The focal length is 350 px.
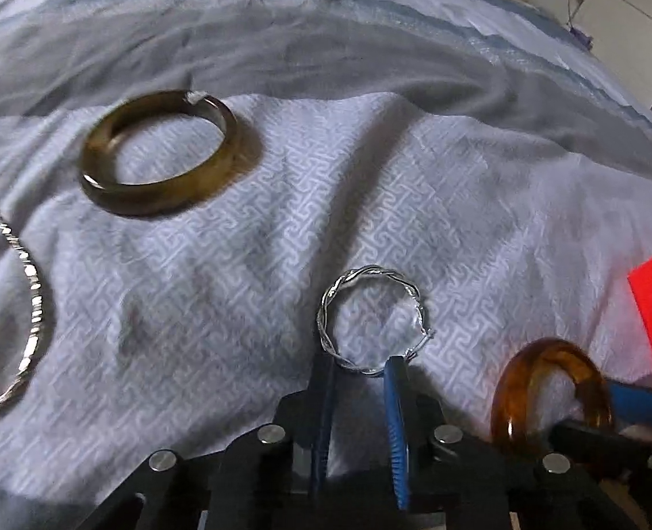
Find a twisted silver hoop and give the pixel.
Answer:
(373, 319)

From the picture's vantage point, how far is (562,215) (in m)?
0.177

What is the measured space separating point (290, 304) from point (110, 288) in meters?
0.061

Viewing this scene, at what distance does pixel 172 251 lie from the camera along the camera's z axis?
0.113 metres

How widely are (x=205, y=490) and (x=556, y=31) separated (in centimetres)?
114.0

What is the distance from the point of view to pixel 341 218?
0.133m

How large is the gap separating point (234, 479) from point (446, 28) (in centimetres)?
44.2

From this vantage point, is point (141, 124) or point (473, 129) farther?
point (473, 129)

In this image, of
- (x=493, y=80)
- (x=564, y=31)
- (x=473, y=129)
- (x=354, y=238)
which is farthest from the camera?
(x=564, y=31)

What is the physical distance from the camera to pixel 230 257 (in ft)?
0.377

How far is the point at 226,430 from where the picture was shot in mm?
89

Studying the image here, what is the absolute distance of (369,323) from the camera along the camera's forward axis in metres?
0.115

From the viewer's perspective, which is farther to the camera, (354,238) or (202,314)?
(354,238)

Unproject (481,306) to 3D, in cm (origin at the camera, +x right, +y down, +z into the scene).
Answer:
(6.0, 1.6, 12.8)

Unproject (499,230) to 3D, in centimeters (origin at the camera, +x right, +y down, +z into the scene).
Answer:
(8.2, -1.7, 15.4)

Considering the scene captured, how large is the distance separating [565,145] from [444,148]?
0.149 metres

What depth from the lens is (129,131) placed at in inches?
5.50

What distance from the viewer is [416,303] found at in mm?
123

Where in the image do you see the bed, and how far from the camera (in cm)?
[409,126], 18.0 cm
